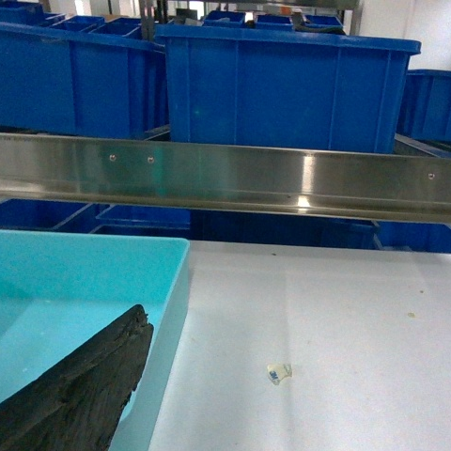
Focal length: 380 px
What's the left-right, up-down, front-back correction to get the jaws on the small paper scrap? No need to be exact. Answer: Looks like 0.00 metres left, 0.26 metres down and 0.20 metres forward.
